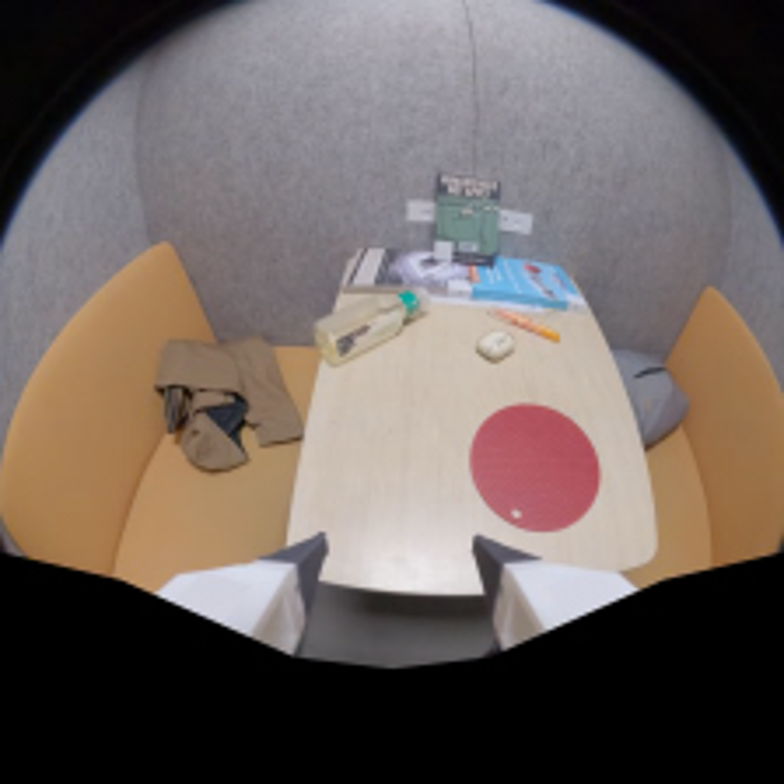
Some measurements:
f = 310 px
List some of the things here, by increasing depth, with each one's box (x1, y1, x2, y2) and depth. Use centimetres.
red round placemat: [469, 406, 598, 532], 32.0 cm
clear plastic bottle: [315, 287, 430, 364], 43.3 cm
white computer mouse: [476, 332, 514, 360], 43.4 cm
green book: [438, 175, 500, 266], 54.4 cm
magazine: [343, 248, 584, 308], 57.3 cm
blue book: [472, 256, 584, 312], 57.7 cm
brown jacket: [154, 336, 304, 469], 69.3 cm

